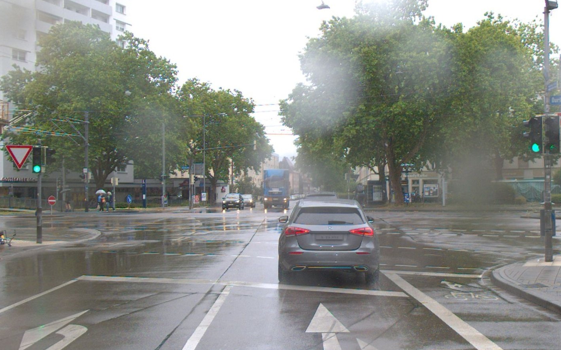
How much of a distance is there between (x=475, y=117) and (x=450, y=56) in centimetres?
604

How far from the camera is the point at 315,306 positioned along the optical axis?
1027 centimetres

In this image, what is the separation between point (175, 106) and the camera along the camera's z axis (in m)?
80.4

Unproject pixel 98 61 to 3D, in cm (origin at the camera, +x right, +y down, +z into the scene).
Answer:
(-2058, -1226, 7381)

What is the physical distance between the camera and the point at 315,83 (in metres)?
59.8

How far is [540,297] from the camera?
8788mm

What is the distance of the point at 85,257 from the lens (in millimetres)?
53896

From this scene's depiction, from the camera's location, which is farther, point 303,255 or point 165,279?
point 165,279

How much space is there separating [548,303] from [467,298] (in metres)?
1.24

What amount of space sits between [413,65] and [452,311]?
4718 centimetres

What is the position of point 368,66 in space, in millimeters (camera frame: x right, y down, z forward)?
(7485, -8790, 54294)

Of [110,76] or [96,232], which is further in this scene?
[110,76]

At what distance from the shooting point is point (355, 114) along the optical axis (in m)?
55.0

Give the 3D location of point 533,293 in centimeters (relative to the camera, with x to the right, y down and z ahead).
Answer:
(371, 165, 921)

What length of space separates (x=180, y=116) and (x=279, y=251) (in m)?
71.7

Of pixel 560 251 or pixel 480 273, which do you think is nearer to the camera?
pixel 480 273

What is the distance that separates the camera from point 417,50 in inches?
2162

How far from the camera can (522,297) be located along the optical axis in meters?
9.39

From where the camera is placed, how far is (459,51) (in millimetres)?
52569

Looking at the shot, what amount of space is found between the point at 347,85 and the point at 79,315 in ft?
162

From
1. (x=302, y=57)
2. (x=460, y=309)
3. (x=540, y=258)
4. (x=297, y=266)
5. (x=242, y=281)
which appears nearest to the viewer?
(x=460, y=309)

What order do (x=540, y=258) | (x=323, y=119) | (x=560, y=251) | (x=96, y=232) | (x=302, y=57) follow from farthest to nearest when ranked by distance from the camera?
(x=302, y=57)
(x=323, y=119)
(x=96, y=232)
(x=540, y=258)
(x=560, y=251)

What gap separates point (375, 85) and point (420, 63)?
4.42m
